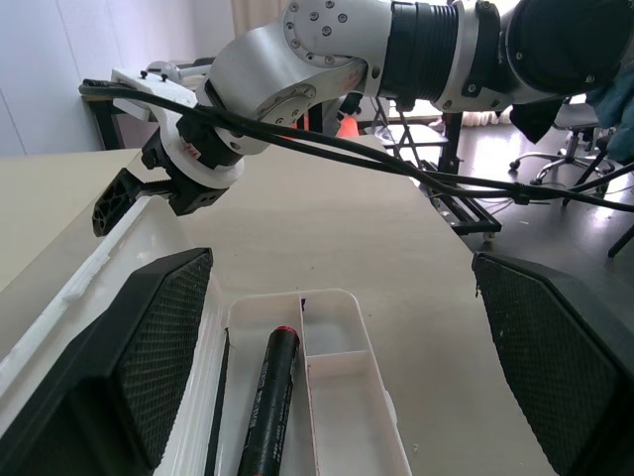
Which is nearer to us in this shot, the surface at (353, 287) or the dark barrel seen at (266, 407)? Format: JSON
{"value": "dark barrel seen at (266, 407)"}

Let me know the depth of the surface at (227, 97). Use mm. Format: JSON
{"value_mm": 237}

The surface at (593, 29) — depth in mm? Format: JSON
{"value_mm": 197}

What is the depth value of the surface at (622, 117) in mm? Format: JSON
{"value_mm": 229}

